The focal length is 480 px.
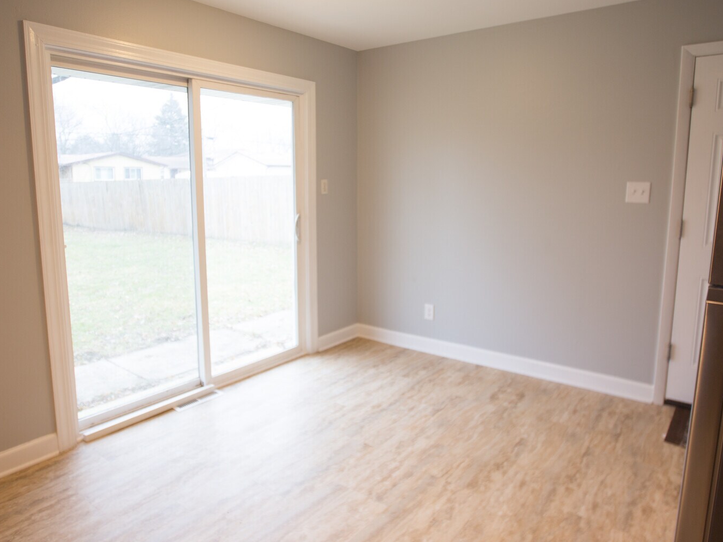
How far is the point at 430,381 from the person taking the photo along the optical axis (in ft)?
11.4

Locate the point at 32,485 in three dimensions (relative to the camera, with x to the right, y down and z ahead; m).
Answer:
(-1.54, 0.99, 2.25)

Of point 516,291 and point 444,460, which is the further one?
point 516,291

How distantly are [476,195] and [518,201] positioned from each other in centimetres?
31

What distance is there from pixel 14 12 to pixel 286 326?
2626 mm

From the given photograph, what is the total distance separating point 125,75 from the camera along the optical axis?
252cm

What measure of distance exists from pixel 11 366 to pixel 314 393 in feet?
5.64

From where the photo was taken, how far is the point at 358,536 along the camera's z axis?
201 cm

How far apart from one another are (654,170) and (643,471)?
1.70 m

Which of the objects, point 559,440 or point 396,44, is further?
point 396,44

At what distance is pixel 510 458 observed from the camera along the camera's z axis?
2578 millimetres

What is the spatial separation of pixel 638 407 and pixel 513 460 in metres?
1.12

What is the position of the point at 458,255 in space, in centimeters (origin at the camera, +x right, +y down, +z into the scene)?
(74, -14, 377)

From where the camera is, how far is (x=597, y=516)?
2177mm

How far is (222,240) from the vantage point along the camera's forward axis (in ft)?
10.6

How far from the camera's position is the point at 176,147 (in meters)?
2.85

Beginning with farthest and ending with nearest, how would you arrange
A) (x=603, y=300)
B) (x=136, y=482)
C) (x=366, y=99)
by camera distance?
1. (x=366, y=99)
2. (x=603, y=300)
3. (x=136, y=482)

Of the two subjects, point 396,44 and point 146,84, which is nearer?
point 146,84

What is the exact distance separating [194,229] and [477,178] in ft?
6.75

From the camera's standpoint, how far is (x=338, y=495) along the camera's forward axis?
225 centimetres

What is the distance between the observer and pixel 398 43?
373 centimetres

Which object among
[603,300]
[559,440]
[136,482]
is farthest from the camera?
[603,300]

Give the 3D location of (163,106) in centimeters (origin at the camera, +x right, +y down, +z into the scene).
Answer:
(-119, -99, 274)
